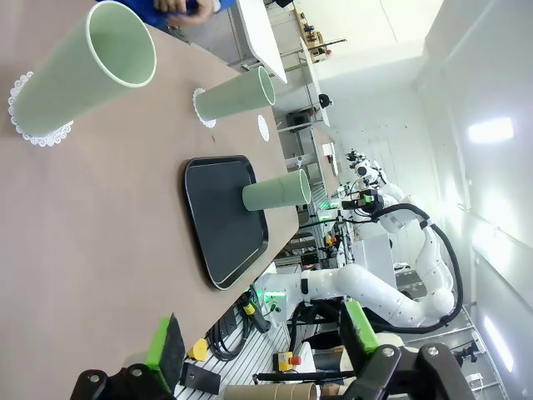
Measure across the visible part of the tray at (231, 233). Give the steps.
Actual span: about 26.2 cm
Edge pixels: (213, 157), (241, 274)
Span in the image = sqrt((241 - 213)^2 + (274 - 157)^2) = 120 px
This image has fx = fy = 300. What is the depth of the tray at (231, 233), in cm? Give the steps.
Depth = focal length * actual span / span in the image = 300 * 26.2 / 120 = 65.5 cm
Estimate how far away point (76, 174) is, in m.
0.31
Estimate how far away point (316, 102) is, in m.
3.96
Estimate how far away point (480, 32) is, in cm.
188.6
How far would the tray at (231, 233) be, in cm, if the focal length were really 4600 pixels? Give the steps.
Depth = focal length * actual span / span in the image = 4600 * 26.2 / 120 = 1004.3 cm
